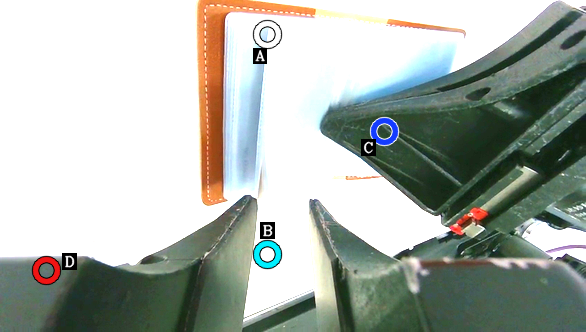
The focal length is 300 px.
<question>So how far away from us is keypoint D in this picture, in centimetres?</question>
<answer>3.2</answer>
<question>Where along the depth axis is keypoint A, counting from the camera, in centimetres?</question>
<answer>13.4</answer>
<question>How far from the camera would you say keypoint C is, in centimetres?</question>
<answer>15.9</answer>
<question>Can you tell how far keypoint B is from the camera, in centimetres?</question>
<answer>22.7</answer>
